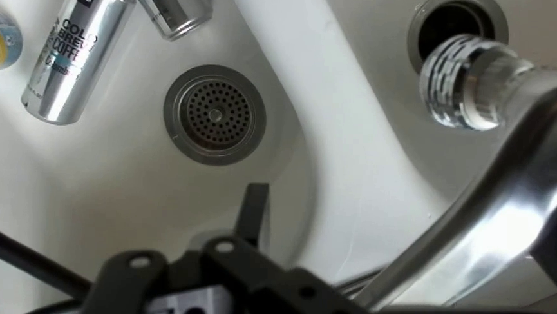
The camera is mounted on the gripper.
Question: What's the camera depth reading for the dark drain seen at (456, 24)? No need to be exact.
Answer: 54 centimeters.

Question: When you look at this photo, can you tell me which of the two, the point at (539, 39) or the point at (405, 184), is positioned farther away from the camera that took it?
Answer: The point at (539, 39).

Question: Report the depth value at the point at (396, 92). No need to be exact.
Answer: 56 centimeters.

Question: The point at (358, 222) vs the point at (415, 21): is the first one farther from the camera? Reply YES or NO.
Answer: NO.

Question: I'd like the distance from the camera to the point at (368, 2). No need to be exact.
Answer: 53 centimeters.

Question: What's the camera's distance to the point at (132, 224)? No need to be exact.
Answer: 57 centimeters.

